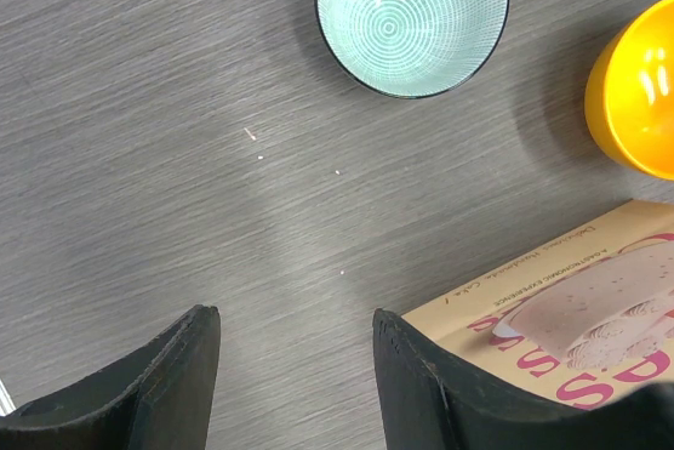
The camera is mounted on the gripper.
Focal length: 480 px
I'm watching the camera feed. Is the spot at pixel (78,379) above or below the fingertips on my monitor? In the camera image, the spot at pixel (78,379) is below the fingertips.
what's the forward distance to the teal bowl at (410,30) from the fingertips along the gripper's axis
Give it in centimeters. That'd be 23.7 centimeters.
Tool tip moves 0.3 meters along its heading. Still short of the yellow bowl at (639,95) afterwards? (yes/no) No.
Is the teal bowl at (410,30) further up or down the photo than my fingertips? The teal bowl at (410,30) is further up in the photo.
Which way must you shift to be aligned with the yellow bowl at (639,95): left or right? Confirmed: right.
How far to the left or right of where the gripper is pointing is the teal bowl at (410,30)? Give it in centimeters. Close to 7.6 centimeters to the right.
